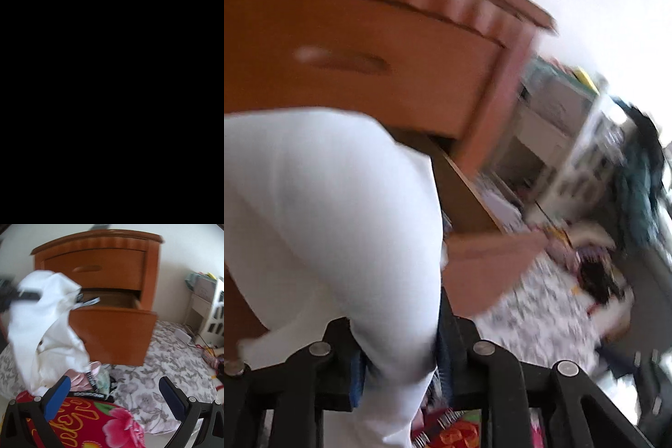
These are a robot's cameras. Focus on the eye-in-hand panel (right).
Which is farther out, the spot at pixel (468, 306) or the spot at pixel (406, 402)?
The spot at pixel (468, 306)
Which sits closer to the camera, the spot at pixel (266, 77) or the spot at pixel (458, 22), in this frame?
The spot at pixel (266, 77)
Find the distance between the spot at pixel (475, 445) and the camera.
19.1 centimetres
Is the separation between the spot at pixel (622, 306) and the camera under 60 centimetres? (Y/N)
N
